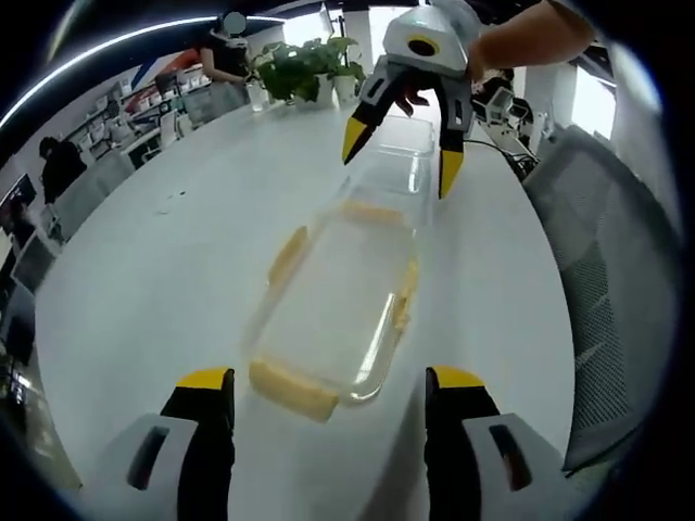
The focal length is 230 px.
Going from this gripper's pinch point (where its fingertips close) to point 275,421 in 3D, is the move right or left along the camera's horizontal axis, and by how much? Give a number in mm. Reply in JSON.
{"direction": "left", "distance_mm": 41}

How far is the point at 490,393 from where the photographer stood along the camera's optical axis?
12.0 centimetres

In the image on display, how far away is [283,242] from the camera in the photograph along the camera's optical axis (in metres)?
0.230

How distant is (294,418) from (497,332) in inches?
6.59

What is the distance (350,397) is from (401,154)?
1.190 ft

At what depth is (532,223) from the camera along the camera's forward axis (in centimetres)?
23.0

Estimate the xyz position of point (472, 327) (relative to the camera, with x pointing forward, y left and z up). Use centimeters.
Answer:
(15.6, -10.6, -5.1)

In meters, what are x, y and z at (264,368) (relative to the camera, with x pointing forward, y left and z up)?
(0.148, 0.055, -0.076)

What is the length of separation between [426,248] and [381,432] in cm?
16.6

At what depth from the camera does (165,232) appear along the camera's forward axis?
0.269 metres

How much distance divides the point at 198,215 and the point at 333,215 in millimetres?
201

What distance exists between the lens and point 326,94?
24.54 inches

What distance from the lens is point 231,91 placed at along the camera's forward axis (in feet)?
3.384

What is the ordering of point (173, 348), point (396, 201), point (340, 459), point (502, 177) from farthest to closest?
1. point (502, 177)
2. point (396, 201)
3. point (173, 348)
4. point (340, 459)

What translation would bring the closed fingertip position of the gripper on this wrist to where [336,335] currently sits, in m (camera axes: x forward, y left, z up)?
(0.039, 0.000, -0.003)

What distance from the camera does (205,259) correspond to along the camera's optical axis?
0.734ft

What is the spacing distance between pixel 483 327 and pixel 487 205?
7.12 inches

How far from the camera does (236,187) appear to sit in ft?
1.052

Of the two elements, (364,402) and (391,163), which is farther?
(391,163)

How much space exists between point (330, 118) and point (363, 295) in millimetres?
542

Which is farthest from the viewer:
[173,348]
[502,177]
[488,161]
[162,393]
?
[488,161]

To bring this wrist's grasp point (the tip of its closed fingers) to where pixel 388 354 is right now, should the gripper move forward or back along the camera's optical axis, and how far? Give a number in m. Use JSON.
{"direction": "forward", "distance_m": 0.027}

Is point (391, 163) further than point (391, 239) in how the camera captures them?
Yes

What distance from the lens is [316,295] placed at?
187 mm

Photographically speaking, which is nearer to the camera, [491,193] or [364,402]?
[364,402]

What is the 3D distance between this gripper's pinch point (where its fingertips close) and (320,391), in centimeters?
3.9

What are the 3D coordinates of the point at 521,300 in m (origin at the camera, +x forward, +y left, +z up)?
(0.164, -0.171, -0.035)
